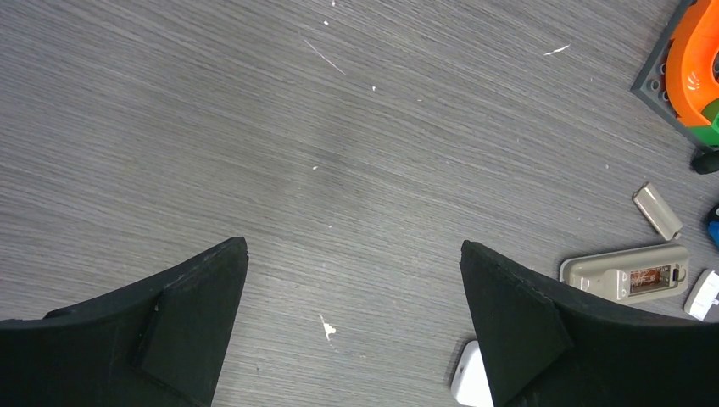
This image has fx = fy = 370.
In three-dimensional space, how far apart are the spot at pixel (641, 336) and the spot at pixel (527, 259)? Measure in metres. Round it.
0.29 m
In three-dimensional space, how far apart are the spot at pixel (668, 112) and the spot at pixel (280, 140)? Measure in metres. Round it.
0.34 m
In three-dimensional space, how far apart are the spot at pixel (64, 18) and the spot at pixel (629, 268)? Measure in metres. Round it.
0.47 m
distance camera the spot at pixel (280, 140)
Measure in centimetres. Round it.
26 cm
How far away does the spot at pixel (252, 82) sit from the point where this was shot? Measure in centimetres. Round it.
25 cm
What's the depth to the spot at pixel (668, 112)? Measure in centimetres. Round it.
32 cm
